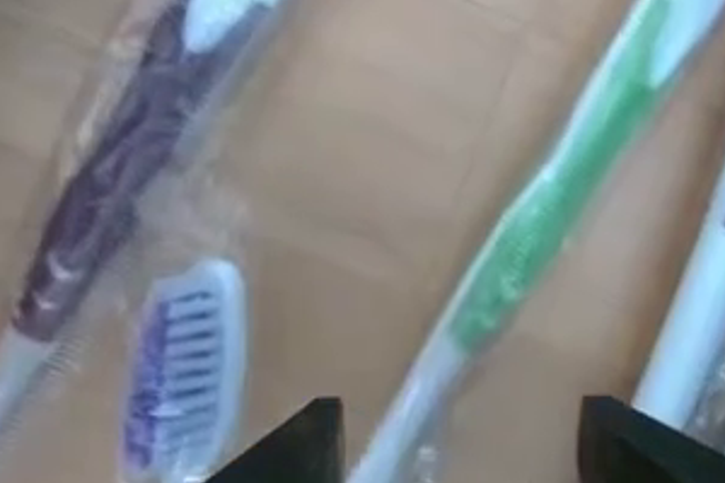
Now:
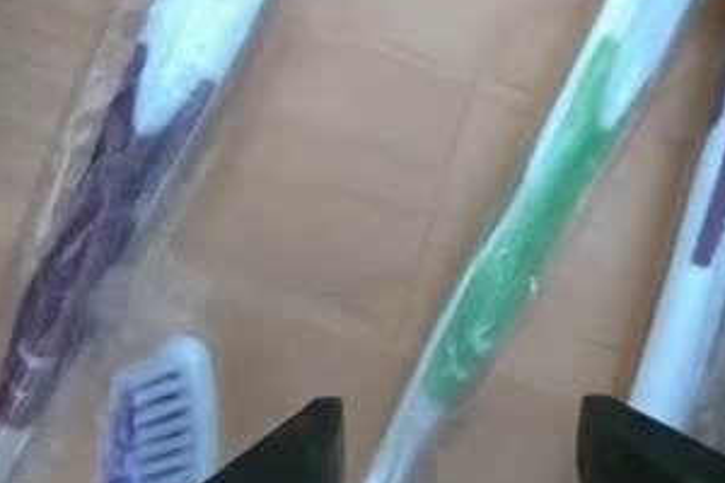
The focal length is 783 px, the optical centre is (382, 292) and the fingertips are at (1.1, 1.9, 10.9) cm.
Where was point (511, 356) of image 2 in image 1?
[535, 311]
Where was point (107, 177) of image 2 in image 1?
[154, 88]
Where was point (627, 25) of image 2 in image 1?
out of view
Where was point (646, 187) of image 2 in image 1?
[683, 149]
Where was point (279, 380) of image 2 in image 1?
[307, 313]
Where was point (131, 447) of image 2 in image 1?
[161, 361]
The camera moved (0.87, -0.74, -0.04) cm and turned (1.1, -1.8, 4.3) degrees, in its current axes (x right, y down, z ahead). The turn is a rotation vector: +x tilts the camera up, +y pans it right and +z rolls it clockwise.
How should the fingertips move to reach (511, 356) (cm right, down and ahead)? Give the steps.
In image 1: (535, 311)
Lens distortion: small
Corrected for the turn = (535, 311) rotated by (-1.1, 1.8, -4.3) degrees = (562, 314)
Disparity in x = 562 - 511 = 51 px
Pixels from centre = 562 - 382 = 180 px
Depth = (focal length * move right - pixels from centre * move ahead) / disparity = (783 * 0.87 - 180 * (-0.04)) / 51 = (681.21 - (-7.2)) / 51 = 688.41 / 51 = 13.5 cm
Right of the camera = (x - centre x) * depth / focal length = (511 - 382) * 13.5 / 783 = 2.2 cm
Down from the camera = (y - centre y) * depth / focal length = (356 - 292) * 13.5 / 783 = 1.1 cm
Offset = (right, down, depth) - fingertips = (2.2, 1.1, 13.5) - (1.1, 1.9, 10.9) = (1.1, -0.8, 2.6) cm
Between the fingers? no
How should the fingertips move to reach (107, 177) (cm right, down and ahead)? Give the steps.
In image 1: (154, 88)
Lens distortion: small
Corrected for the turn = (154, 88) rotated by (-1.1, 1.8, -4.3) degrees = (168, 122)
Disparity in x = 168 - 107 = 61 px
Pixels from centre = 168 - 382 = -214 px
Depth = (focal length * move right - pixels from centre * move ahead) / disparity = (783 * 0.87 - (-214) * (-0.04)) / 61 = (681.21 - 8.56) / 61 = 672.65 / 61 = 11.0 cm
Right of the camera = (x - centre x) * depth / focal length = (107 - 382) * 11.0 / 783 = -3.9 cm
Down from the camera = (y - centre y) * depth / focal length = (177 - 292) * 11.0 / 783 = -1.6 cm
Offset = (right, down, depth) - fingertips = (-3.9, -1.6, 11.0) - (1.1, 1.9, 10.9) = (-5.0, -3.5, 0.1) cm
Between the fingers? no
